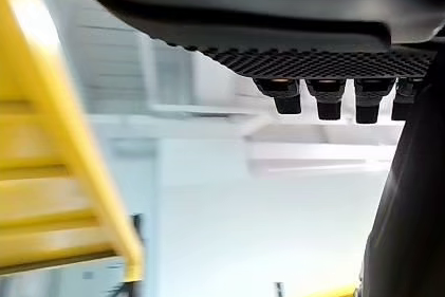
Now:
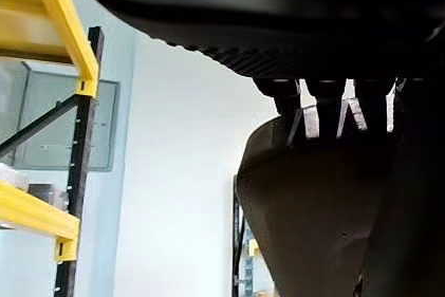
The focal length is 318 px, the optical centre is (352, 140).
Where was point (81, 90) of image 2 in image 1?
[129, 277]
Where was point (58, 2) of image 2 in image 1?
[111, 213]
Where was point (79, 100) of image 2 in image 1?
[127, 287]
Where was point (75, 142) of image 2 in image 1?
out of view
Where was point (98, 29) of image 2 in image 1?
[139, 216]
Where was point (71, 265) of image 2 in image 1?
out of view
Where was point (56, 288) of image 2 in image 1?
out of view
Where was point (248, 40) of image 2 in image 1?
on the gripper
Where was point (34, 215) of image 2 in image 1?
out of view
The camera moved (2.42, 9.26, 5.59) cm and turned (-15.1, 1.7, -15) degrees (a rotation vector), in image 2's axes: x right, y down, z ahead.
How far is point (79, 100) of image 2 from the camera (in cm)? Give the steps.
Match in image 1: (127, 287)
Lens distortion: small
With the camera's turn undone = (127, 287) rotated by (15.1, -1.7, 15) degrees = (107, 137)
Parallax in y = 137 - 100 = 37 px
Pixels from centre = 137 - 140 = -3 px
Depth = (focal length * move down - pixels from centre * move ahead) / parallax = (318 * 9.26 - (-3) * 5.59) / 37 = (2944.68 - (-16.77)) / 37 = 2961.45 / 37 = 80.0 cm
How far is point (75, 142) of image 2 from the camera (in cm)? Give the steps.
Match in image 1: out of view, so can't triangulate
Estimated depth: about 77.8 cm
